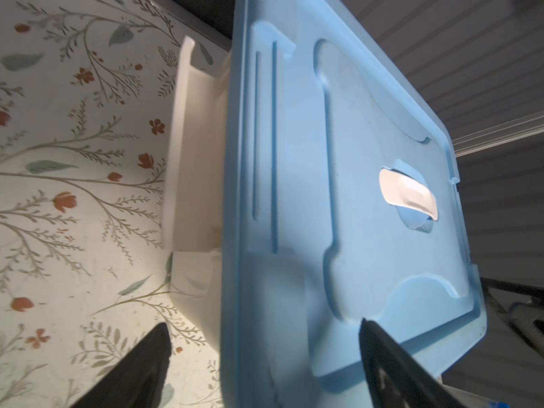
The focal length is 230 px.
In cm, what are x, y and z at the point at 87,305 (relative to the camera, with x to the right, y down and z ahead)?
(-15.2, 7.8, 18.3)

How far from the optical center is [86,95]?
0.208m

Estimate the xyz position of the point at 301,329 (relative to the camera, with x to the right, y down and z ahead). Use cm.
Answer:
(1.1, 4.5, 8.9)

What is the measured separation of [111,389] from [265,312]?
0.048m

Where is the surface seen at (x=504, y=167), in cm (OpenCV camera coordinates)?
(59.8, -8.9, 60.7)

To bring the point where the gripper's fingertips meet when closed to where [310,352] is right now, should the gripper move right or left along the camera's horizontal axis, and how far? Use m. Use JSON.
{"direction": "right", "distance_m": 0.019}

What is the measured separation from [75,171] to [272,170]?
0.195 m

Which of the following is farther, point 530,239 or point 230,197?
point 530,239

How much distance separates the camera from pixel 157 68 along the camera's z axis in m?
0.257

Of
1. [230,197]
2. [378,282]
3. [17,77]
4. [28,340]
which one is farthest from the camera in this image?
[17,77]

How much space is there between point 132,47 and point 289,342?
304 millimetres

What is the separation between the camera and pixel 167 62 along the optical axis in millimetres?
266

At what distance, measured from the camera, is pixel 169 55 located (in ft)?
0.884

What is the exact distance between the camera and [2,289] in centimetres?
15.5

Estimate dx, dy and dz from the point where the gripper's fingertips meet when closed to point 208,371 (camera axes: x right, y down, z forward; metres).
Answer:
(-0.063, 0.111, 0.141)

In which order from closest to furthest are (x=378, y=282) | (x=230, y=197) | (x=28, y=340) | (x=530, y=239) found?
(x=230, y=197) → (x=378, y=282) → (x=28, y=340) → (x=530, y=239)

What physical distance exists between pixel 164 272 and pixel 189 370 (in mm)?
94

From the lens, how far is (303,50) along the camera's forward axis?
0.129m

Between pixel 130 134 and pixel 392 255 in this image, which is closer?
pixel 392 255

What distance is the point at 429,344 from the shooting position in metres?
0.160

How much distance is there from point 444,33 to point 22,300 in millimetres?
583

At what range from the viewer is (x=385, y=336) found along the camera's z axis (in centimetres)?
8.3

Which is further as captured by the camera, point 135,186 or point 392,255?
point 135,186

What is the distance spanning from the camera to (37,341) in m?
0.162

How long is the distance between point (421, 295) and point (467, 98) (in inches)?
20.92

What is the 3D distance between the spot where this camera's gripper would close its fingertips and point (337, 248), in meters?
0.053

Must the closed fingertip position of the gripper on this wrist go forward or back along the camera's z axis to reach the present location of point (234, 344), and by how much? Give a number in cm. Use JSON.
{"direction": "back", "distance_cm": 1.8}
